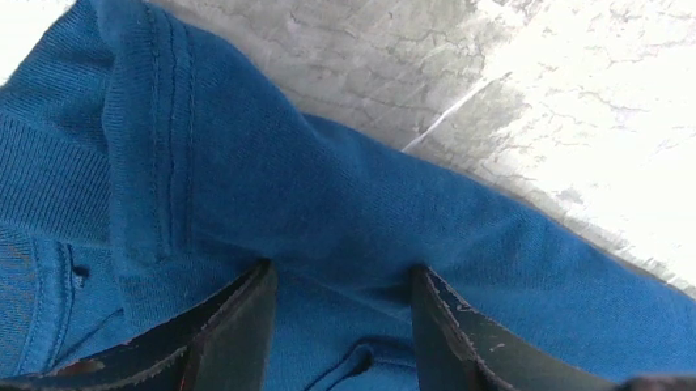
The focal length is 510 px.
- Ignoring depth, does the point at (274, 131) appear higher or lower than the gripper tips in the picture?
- higher
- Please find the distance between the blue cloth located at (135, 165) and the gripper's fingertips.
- 6.5 cm
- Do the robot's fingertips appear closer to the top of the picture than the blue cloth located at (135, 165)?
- no
